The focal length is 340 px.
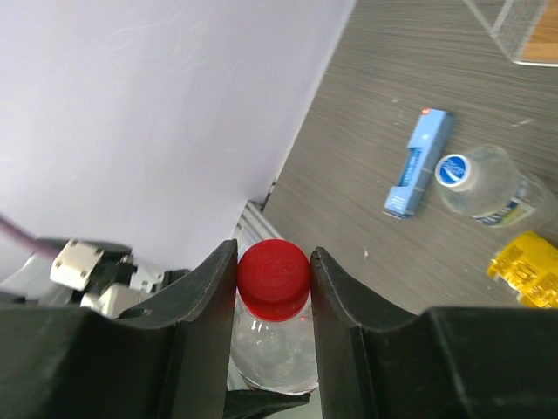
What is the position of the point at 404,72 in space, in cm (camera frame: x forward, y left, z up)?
(58.4, -21.3, 23.6)

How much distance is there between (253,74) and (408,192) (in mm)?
441

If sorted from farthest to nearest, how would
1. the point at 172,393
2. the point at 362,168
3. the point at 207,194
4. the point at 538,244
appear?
the point at 207,194, the point at 362,168, the point at 538,244, the point at 172,393

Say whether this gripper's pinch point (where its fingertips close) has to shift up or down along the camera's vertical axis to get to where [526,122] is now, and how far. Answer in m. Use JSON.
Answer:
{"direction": "up", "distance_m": 0.127}

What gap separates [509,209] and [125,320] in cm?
34.3

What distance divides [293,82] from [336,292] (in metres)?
0.784

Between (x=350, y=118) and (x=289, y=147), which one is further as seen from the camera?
(x=289, y=147)

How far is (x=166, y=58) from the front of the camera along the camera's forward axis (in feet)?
2.135

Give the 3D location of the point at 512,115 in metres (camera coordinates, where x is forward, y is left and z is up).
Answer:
(0.441, -0.303, 0.122)

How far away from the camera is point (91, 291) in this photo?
17.6 centimetres

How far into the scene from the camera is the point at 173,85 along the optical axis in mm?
683

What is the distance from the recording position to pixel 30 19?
1.748 feet

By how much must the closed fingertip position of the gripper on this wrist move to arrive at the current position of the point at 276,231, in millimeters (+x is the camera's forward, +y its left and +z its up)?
(645, 5, -34)

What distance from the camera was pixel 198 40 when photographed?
66.3cm

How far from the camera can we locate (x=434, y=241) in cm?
49.7

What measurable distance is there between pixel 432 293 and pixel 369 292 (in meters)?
0.453

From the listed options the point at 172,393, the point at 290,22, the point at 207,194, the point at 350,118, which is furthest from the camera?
the point at 207,194

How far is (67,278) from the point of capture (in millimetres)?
175

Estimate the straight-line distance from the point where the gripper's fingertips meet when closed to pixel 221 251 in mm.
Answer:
29

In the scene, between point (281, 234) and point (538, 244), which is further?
point (281, 234)

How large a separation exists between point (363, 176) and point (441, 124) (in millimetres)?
169

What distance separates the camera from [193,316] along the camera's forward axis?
0.072 meters

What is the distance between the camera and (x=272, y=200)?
827 millimetres

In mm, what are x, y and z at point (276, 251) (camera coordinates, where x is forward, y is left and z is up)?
(144, 1, -18)

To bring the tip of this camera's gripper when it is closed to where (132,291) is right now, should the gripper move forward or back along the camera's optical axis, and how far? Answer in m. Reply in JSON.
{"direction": "forward", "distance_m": 0.027}

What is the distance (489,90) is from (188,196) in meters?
0.636
